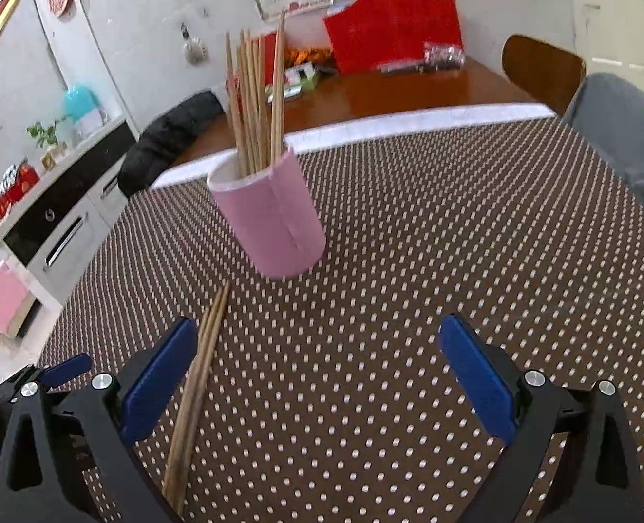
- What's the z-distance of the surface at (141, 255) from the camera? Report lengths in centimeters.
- 39.1 cm.
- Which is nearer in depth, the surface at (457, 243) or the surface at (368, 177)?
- The surface at (457, 243).
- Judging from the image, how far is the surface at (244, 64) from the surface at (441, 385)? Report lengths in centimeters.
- 32.5 cm.
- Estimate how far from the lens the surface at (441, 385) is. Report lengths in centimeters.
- 17.8 cm.
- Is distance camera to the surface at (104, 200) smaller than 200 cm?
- Yes.
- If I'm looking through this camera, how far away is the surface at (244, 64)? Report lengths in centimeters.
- 24.3 cm.
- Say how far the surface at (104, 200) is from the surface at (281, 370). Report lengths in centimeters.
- 129.4 cm.
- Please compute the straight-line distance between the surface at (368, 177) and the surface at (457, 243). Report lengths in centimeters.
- 15.3 cm.
